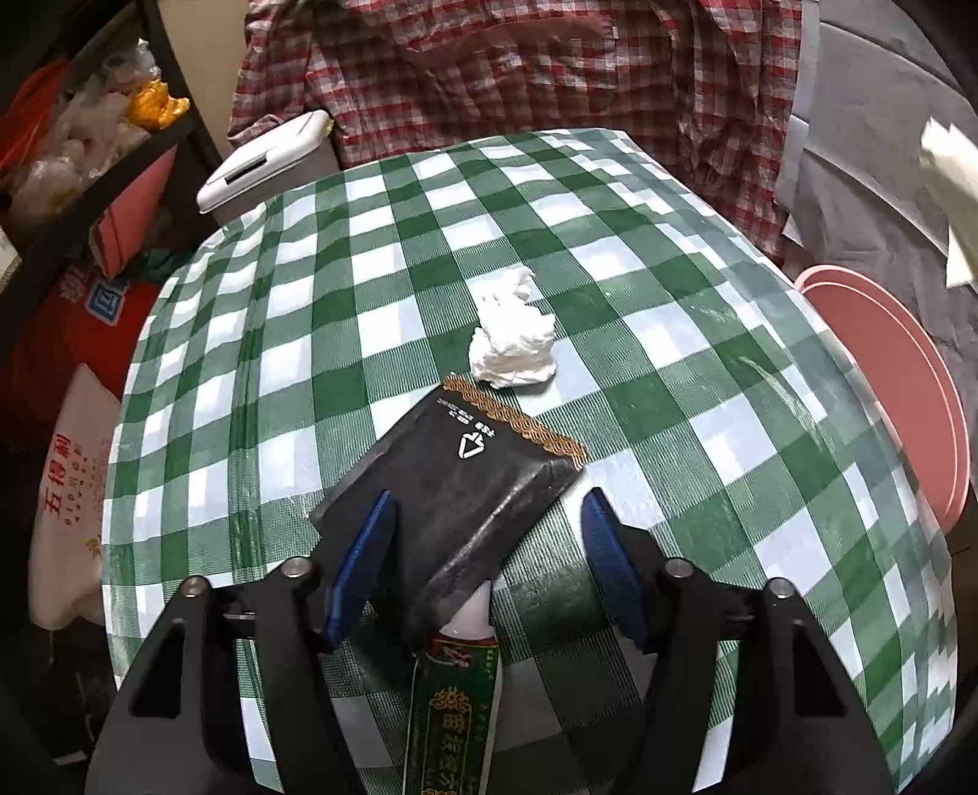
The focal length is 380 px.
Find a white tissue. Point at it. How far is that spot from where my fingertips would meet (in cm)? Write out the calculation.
Where the fingertips would meet: pixel (489, 496), depth ≈ 13.1 cm
White tissue: pixel (511, 346), depth ≈ 13.4 cm
Ahead = object depth - fingertip depth = 13.4 - 13.1 = 0.3 cm
Right of the fingertips ≈ 0.8 cm
Down from the fingertips ≈ -5.3 cm
Total distance = √(ahead² + right² + down²) = √(0.3² + 0.8² + (-5.3)²) = 5.4 cm
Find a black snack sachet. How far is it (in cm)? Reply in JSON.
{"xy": [474, 470], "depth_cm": 12.5}
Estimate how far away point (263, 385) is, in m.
0.17
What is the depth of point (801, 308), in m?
0.15
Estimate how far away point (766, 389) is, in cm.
13.7
